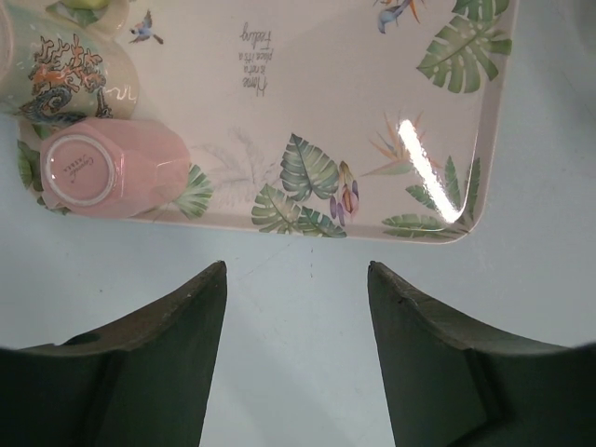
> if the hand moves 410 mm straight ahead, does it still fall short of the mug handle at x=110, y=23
No
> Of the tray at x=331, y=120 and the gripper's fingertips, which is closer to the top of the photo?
The tray at x=331, y=120
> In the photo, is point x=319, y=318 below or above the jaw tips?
Below
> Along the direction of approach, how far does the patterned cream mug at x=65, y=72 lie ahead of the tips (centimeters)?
~15.7 cm
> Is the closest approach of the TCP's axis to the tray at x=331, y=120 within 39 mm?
No
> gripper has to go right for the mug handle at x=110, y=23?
No
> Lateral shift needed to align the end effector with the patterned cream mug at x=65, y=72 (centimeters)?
15.9 cm to the left
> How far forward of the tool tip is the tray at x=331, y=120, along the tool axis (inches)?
~8.6 in
